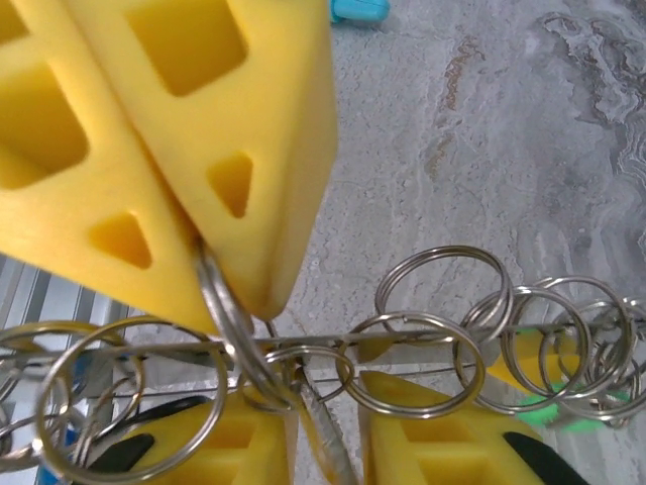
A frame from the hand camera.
Roughly how far is pixel (504, 16) from pixel (450, 411) in the actual scene? Answer in centimeters.
29.1
Pixel (450, 411) closer than 16 centimeters to the lens?
yes
Kindly provide the distance between pixel (529, 153) and pixel (395, 432). Answer in centimeters.
19.3
Estimate the extra distance from the camera to pixel (504, 16) compared with pixel (529, 153). Answer in centimeters.
5.9
Let me know how far beyond pixel (395, 432) pixel (446, 169) sits along the viewing direction. Answer in centimeters.
14.9
Compute the depth of pixel (499, 113) in camera coordinates. Answer in centimeters.
22.7
